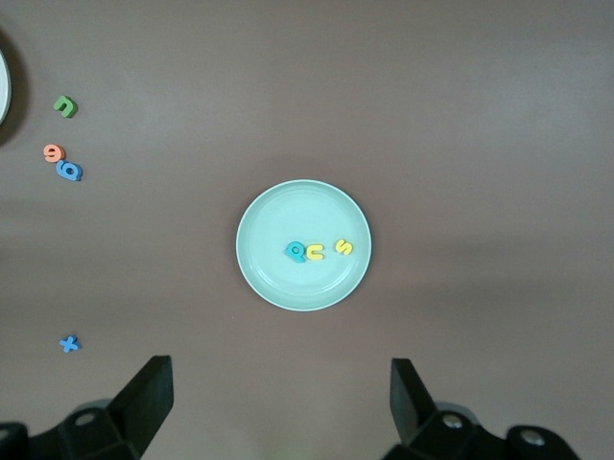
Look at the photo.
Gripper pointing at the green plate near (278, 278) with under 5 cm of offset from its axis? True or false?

false

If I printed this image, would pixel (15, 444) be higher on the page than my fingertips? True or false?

false

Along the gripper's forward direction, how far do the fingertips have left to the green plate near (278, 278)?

40.6 cm

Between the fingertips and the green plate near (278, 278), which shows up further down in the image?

the fingertips

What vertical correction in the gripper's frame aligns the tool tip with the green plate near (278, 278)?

6.0 cm down

